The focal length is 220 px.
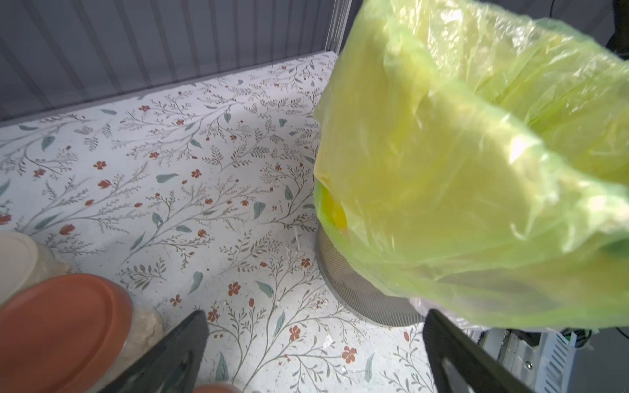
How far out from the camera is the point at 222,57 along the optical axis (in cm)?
56.9

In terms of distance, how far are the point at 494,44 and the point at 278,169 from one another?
0.338 metres

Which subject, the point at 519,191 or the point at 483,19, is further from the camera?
the point at 483,19

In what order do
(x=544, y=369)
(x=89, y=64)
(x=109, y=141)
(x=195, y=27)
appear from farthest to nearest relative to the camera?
(x=195, y=27)
(x=89, y=64)
(x=109, y=141)
(x=544, y=369)

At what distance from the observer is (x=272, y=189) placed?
39.8 centimetres

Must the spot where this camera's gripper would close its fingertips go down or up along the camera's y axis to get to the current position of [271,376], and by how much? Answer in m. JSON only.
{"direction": "down", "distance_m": 0.145}

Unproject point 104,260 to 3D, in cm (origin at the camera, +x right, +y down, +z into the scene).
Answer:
(-26.9, 7.7, 28.3)

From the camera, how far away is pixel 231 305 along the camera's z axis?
28.5cm

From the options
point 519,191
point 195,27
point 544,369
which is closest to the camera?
point 519,191

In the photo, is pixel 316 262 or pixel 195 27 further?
pixel 195 27

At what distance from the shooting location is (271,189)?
397 mm

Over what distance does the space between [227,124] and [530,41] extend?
46.9cm

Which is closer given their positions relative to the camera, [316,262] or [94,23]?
[316,262]

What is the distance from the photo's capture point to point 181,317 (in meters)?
0.266

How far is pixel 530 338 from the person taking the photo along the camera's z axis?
1.111ft

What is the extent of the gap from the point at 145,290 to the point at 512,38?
19.25 inches

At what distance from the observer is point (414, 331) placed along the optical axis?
314 mm

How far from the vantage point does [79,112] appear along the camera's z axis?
0.399 meters

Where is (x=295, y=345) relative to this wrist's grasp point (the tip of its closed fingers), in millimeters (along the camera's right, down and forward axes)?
(-24, 124, 181)

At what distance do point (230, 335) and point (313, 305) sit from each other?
0.110 metres

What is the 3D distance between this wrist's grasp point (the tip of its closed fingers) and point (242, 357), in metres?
0.223

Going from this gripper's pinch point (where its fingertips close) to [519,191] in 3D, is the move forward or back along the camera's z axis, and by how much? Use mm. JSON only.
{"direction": "back", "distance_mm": 26}

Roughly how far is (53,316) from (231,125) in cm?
37.8

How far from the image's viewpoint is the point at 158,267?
0.955 feet

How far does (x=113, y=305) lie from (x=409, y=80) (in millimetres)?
244

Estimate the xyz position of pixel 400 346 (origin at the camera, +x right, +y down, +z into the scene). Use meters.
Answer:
(0.117, 0.192, 0.300)

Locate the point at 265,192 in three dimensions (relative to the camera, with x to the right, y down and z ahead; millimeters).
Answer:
(-86, -6, 391)
